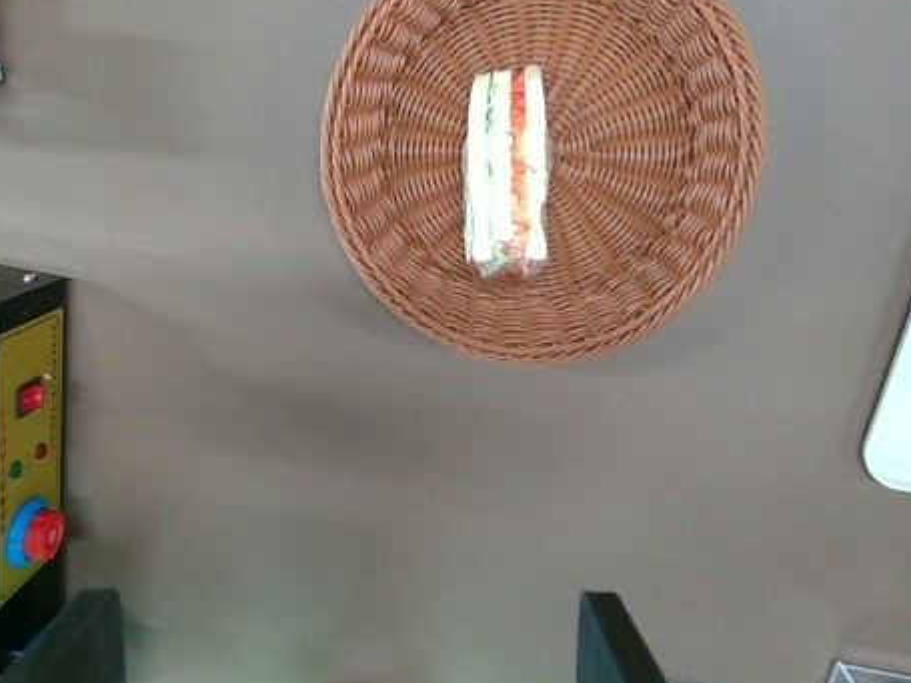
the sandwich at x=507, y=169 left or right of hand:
right
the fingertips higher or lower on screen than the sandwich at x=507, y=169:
lower
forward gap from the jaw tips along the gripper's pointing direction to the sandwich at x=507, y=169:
35.2 cm
